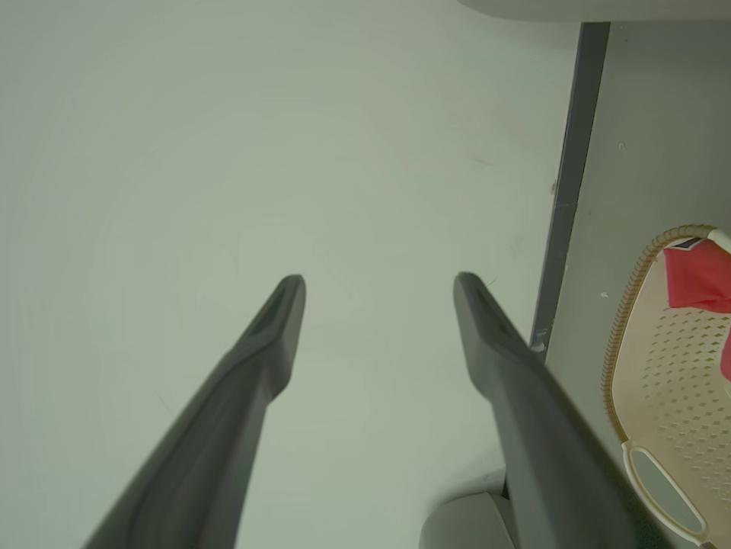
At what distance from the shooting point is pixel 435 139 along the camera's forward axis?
1.778 ft

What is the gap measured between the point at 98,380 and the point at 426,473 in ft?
2.774

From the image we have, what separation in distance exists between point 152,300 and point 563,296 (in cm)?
73.7

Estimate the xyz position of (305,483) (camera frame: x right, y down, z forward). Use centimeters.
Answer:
(-15.1, 53.5, 96.3)

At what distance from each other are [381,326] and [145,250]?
417 millimetres

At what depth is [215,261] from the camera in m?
0.575

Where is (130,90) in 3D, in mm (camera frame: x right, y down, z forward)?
(-273, -215, 429)

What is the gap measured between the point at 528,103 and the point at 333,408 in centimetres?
67.9

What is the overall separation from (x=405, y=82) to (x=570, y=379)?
25.29 inches

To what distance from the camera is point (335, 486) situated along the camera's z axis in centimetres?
100.2

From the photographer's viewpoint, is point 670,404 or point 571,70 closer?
point 670,404

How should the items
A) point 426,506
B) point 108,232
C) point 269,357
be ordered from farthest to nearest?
1. point 426,506
2. point 108,232
3. point 269,357

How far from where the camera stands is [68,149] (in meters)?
0.445

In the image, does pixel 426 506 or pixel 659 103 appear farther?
pixel 426 506

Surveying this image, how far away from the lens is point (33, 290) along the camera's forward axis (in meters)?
0.526

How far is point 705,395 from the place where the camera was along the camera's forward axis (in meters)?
0.441

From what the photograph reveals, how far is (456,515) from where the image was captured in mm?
1089

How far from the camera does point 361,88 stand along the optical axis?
19.07 inches

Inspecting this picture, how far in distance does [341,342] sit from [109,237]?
416 millimetres

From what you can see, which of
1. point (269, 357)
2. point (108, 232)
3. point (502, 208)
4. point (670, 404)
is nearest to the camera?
point (269, 357)

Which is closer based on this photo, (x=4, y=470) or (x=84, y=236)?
(x=84, y=236)

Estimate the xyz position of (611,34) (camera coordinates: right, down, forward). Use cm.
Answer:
(33.3, -32.4, 50.0)

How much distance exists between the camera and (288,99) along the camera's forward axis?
1.556 ft
